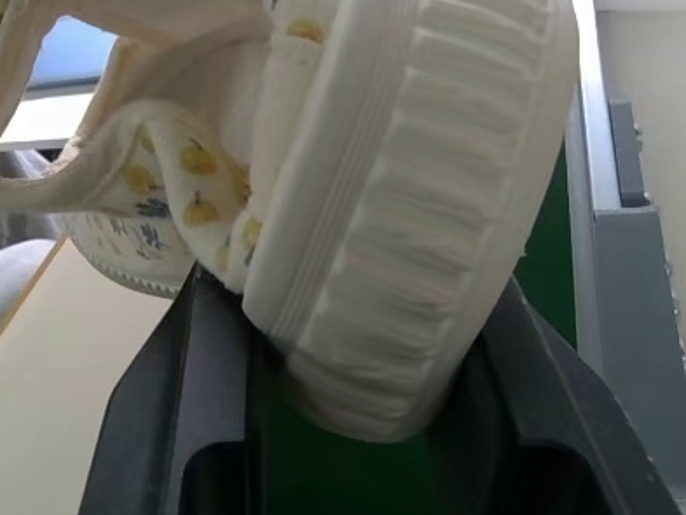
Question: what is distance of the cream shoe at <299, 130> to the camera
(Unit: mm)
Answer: 62 millimeters

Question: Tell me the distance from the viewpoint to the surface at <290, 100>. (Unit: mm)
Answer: 64 millimeters

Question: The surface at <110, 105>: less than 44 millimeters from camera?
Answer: Nope

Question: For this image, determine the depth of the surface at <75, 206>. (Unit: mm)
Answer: 95 millimeters

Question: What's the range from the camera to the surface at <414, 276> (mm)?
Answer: 63 millimeters

